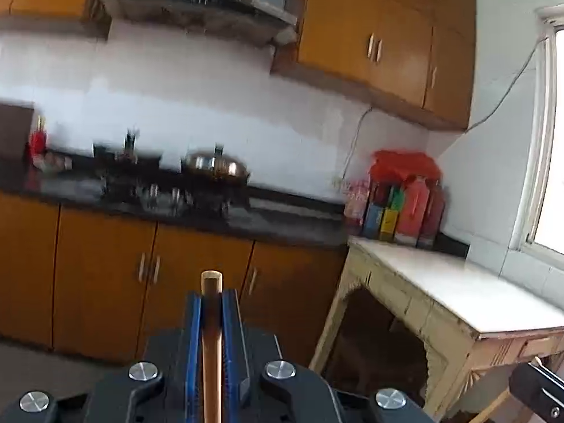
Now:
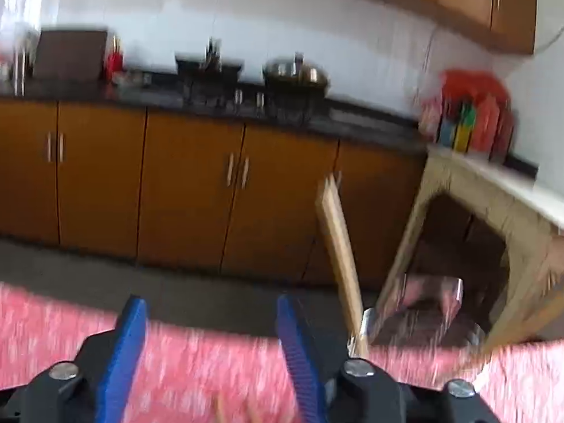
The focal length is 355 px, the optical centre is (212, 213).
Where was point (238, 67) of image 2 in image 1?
[157, 158]
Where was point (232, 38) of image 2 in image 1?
[157, 122]
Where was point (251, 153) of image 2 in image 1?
[162, 252]
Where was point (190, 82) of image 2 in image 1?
[107, 172]
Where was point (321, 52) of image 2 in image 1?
[246, 136]
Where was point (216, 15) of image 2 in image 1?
[143, 97]
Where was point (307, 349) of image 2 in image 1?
on the gripper
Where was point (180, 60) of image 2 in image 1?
[98, 148]
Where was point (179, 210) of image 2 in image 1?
[92, 304]
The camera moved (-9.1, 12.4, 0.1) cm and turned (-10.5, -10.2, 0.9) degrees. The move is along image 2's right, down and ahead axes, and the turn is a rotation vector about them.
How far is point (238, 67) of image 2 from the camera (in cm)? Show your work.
In image 1: (157, 158)
Lens distortion: too large to triangulate
Depth by eye ≈ 138.4 cm
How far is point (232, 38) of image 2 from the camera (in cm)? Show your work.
In image 1: (157, 122)
Lens distortion: too large to triangulate
Depth by eye ≈ 160.6 cm
